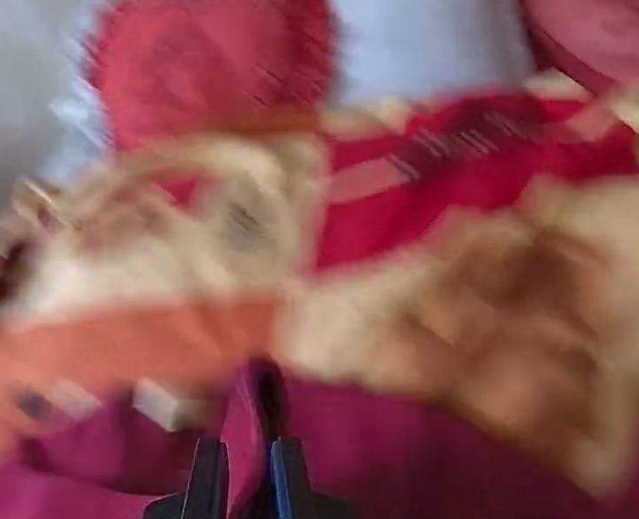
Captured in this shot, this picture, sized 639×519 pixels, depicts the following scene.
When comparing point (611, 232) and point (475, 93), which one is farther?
point (475, 93)

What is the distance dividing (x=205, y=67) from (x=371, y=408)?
60.5 cm

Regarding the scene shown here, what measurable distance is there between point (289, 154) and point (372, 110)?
0.124m

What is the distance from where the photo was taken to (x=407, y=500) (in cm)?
23.4

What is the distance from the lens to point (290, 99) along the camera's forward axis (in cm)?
69.8

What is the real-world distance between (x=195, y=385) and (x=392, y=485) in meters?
0.148

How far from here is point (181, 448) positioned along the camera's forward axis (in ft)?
0.996

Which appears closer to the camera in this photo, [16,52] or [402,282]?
[402,282]

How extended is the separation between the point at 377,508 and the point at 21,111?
1502 millimetres

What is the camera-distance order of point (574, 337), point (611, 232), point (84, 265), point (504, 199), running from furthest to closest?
point (84, 265) > point (504, 199) > point (611, 232) > point (574, 337)

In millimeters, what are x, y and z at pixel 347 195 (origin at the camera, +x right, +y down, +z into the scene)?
(24, -53, 448)

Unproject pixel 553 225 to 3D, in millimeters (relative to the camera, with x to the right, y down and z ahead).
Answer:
(148, -24, 319)

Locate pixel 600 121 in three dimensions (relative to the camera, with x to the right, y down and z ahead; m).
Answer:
(0.245, -0.123, 0.413)

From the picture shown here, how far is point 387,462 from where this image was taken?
25.0 cm

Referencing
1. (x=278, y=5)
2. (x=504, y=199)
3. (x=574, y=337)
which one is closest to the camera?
(x=574, y=337)

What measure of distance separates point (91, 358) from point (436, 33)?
580 millimetres

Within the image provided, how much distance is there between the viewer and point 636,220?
309mm

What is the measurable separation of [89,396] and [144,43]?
24.69 inches

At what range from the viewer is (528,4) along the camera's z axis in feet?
2.295

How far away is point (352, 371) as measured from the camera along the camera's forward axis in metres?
0.295

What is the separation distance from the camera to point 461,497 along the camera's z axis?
22.8 cm

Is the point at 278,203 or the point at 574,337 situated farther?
the point at 278,203

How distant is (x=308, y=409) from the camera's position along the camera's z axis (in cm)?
28.4
